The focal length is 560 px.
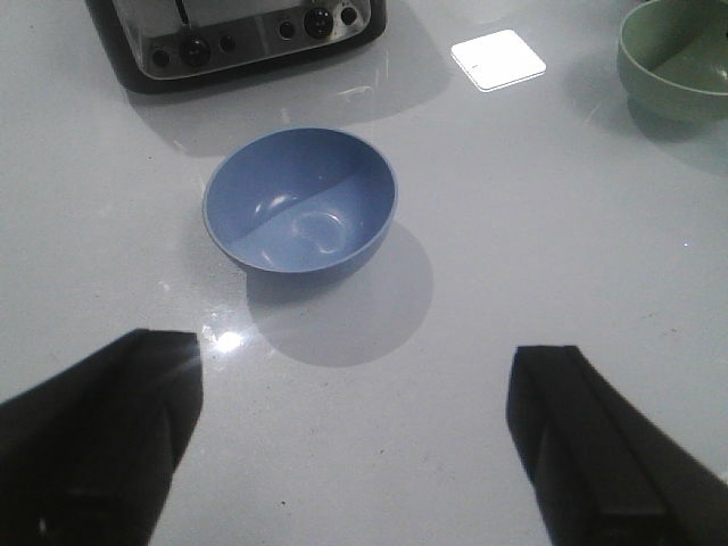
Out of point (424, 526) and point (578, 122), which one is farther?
point (578, 122)

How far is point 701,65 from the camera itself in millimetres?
524

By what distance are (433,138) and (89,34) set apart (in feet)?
1.35

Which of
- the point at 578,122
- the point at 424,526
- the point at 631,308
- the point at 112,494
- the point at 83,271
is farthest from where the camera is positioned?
the point at 578,122

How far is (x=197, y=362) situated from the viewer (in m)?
0.10

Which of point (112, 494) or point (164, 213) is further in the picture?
point (164, 213)

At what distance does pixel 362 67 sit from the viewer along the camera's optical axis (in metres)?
0.56

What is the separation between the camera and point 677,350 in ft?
1.19

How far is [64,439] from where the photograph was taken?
0.247ft

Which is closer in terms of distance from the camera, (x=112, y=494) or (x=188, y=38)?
(x=112, y=494)

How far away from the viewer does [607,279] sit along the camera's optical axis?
397 mm

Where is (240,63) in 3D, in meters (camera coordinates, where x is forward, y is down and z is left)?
(0.523, -0.172, 0.116)

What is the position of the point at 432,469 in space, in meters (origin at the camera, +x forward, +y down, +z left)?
(0.328, 0.130, -0.040)

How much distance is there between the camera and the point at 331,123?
515 millimetres

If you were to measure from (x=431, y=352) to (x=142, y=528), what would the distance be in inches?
11.92

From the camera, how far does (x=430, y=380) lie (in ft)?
1.18

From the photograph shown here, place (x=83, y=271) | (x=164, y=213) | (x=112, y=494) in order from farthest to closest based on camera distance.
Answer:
(x=164, y=213) > (x=83, y=271) > (x=112, y=494)

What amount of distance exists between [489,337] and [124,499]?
0.33 m

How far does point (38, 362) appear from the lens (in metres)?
0.38

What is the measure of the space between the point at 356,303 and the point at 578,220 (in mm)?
184

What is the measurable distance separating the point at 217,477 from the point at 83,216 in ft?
0.82

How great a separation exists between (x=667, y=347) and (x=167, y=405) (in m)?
0.36

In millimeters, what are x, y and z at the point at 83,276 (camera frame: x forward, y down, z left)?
(425, 22, 213)
